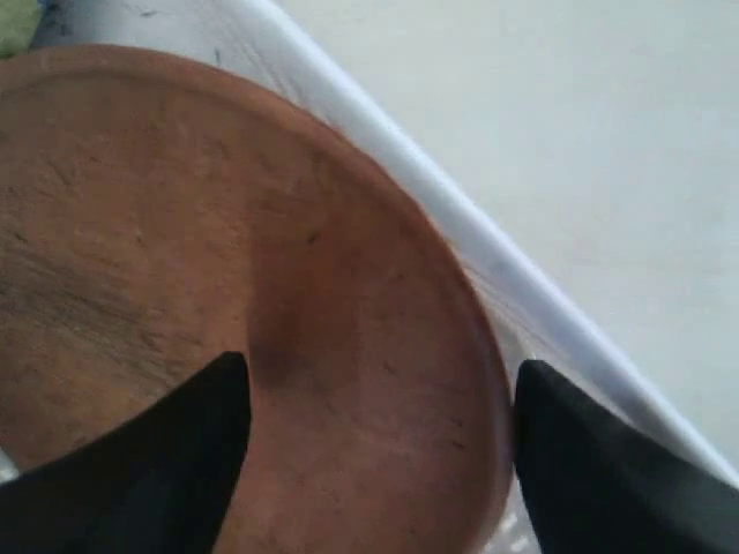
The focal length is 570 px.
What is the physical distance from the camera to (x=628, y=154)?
0.513 ft

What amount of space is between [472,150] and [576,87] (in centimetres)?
3.2

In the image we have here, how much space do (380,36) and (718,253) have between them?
0.365ft

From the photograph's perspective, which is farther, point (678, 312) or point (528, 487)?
point (678, 312)

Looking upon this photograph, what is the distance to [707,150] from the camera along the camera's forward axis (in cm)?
15.6

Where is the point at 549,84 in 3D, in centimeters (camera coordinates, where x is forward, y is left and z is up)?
(15.4, -4.8, 4.6)

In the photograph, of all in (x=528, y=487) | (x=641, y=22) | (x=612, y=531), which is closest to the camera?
(x=612, y=531)

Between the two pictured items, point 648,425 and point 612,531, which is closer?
point 612,531

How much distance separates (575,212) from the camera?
15.9 centimetres

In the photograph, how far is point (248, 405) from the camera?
11.8cm

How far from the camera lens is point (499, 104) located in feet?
0.507

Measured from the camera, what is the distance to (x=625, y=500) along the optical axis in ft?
0.238

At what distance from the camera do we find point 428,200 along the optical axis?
158 mm

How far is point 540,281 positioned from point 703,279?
1.79 inches

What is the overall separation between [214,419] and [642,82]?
13.6 centimetres

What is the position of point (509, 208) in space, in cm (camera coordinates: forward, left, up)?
(15.9, -3.9, 1.3)

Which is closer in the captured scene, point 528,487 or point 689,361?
point 528,487

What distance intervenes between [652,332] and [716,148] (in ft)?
0.176

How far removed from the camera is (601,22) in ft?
0.496

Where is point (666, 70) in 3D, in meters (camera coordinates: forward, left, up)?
(0.153, -0.079, 0.049)

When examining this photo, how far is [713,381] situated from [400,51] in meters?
0.129

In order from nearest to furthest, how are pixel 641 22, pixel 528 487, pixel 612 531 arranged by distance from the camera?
pixel 612 531
pixel 528 487
pixel 641 22

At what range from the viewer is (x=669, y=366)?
16.6 centimetres
